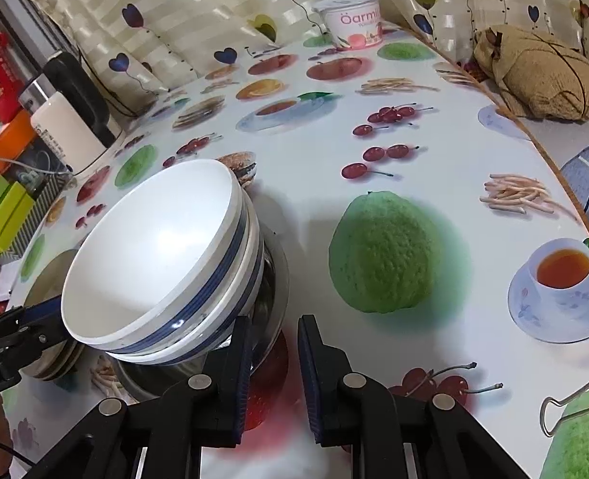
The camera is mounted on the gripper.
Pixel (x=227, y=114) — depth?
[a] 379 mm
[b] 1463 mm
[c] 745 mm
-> [a]
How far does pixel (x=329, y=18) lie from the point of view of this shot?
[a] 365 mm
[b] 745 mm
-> [a]
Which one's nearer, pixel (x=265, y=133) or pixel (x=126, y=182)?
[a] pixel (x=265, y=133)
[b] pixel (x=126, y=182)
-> [a]
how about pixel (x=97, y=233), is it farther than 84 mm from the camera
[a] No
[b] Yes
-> [b]
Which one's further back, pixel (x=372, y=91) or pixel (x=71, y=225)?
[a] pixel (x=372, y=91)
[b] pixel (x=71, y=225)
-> [b]
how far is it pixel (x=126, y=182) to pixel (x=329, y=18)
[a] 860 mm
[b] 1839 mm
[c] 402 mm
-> [c]
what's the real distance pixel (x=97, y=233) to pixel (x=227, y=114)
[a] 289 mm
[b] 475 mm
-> [a]
